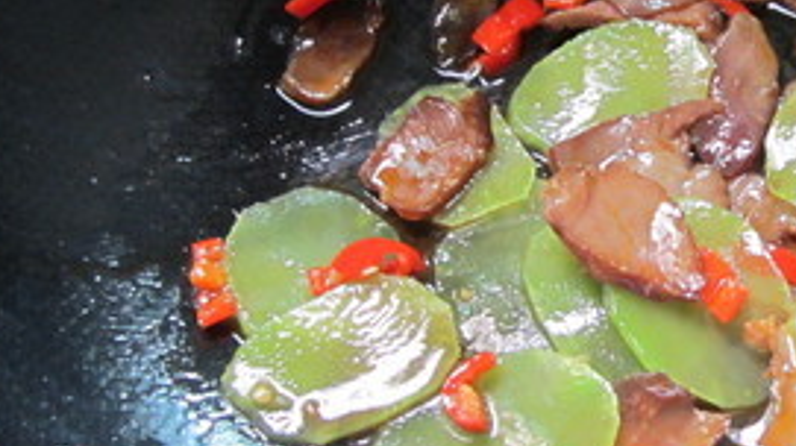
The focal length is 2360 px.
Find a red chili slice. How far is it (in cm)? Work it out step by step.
Location: (365, 262)
Opposite edges: (309, 277), (418, 250)
Apparent size = √((418 - 309)² + (277 - 250)²) = 112 px
True size ≈ 2.3 cm
Distance = focal length × true size / apparent size = 2360 × 2.3 / 112 = 48.5 cm
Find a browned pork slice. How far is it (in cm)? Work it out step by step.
Location: (647, 151)
Opposite edges: (553, 148), (721, 180)
Apparent size = √((721 - 553)² + (180 - 148)²) = 171 px
True size ≈ 3.6 cm
Distance = focal length × true size / apparent size = 2360 × 3.6 / 171 = 49.7 cm
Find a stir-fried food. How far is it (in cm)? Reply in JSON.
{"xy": [674, 245], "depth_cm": 46.5}
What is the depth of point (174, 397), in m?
0.464
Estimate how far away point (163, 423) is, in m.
0.460
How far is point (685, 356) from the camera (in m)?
0.463
